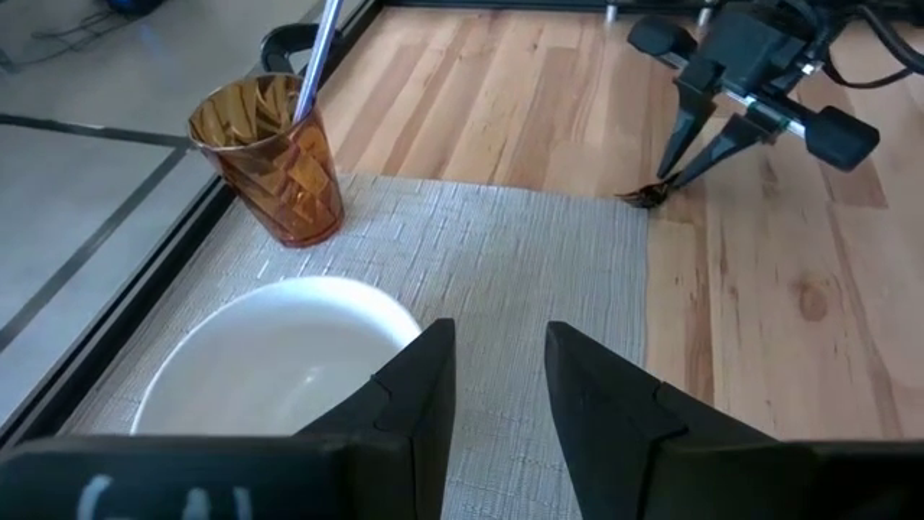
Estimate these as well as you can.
Operator: As seen from the camera, a string stretched from the gripper to the amber faceted cup would run in which direction, right or left?
(a) right (b) left
Robot: (b) left
Operator: Judging by the camera image, is 'the gripper is not to the right of the amber faceted cup' true or false?
(a) true (b) false
Robot: (b) false
Operator: Which way should the camera pan to push the white bowl seen at (290,347) out of the frame as quickly as possible: right or left?
(a) left (b) right
Robot: (b) right
